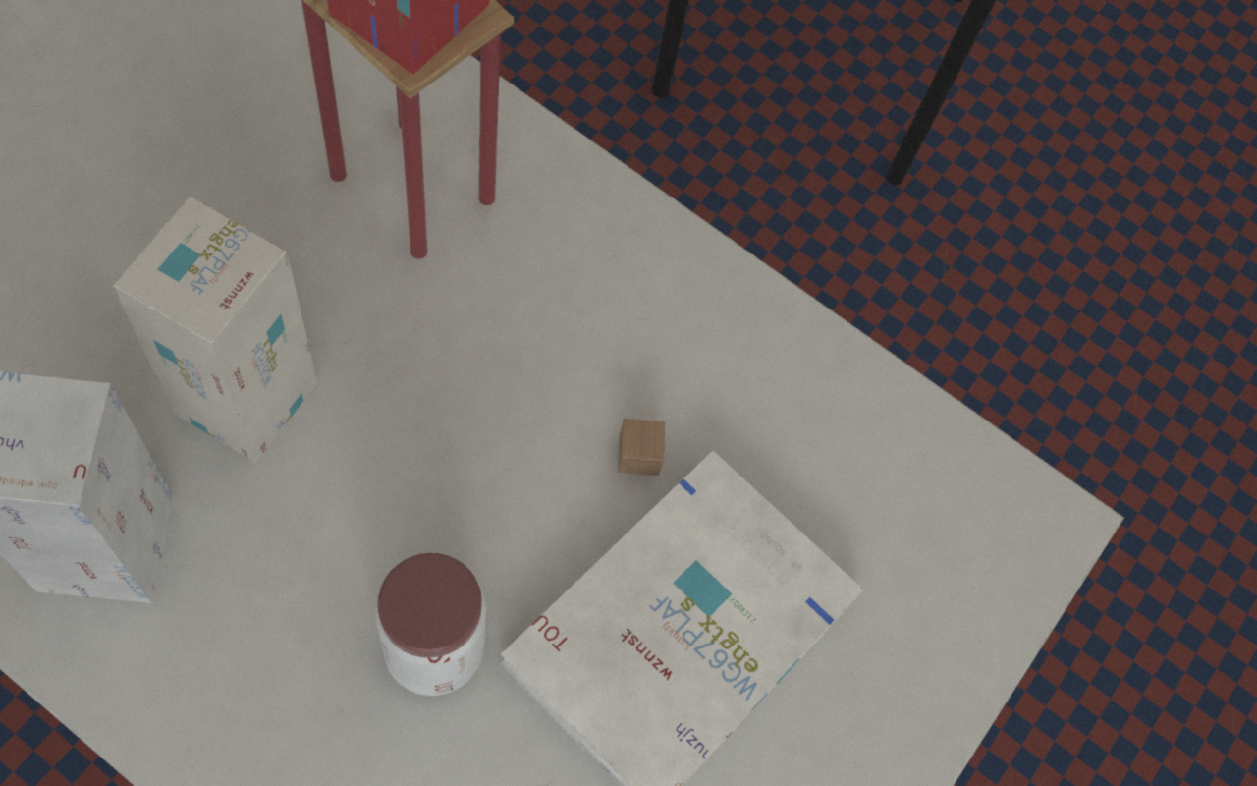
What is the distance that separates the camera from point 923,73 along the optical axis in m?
2.226

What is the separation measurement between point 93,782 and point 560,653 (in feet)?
3.268

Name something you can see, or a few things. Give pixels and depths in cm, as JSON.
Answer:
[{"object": "jar", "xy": [431, 623], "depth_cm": 83.3}]

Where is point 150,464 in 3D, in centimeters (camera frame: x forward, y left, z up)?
(89.2, 30.2, -4.5)

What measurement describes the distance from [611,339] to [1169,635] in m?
1.172

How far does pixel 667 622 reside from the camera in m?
0.936

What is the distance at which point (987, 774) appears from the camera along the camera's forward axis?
1.784 metres

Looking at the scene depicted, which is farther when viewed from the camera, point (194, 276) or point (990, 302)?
point (990, 302)

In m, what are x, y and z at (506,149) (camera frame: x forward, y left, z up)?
(1.104, 0.096, 0.190)

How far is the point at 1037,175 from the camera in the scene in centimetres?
216.8

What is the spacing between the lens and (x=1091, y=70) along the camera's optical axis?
7.424 ft

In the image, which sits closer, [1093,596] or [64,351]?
[64,351]

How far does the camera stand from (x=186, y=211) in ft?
2.753

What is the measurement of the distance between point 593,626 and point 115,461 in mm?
317

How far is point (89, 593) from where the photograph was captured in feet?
3.024

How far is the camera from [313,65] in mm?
949

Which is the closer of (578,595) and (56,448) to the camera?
(56,448)

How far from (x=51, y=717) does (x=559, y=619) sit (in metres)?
1.030
